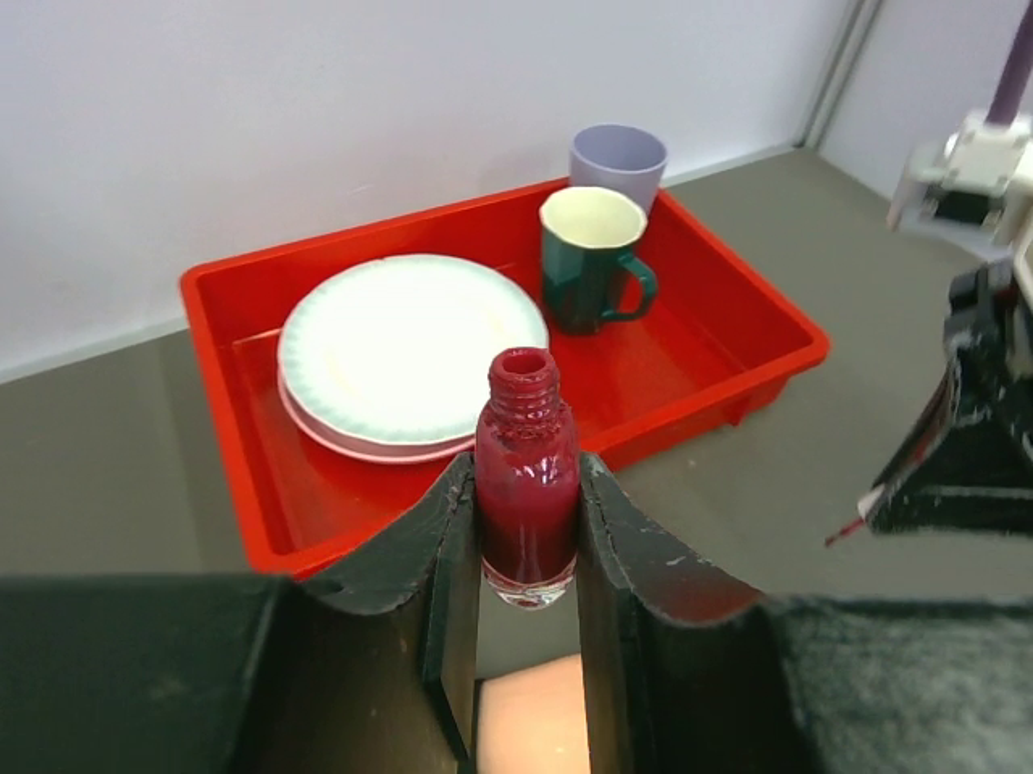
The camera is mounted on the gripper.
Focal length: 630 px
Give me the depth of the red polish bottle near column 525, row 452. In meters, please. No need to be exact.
0.11
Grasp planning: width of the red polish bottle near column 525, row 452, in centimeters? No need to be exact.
2
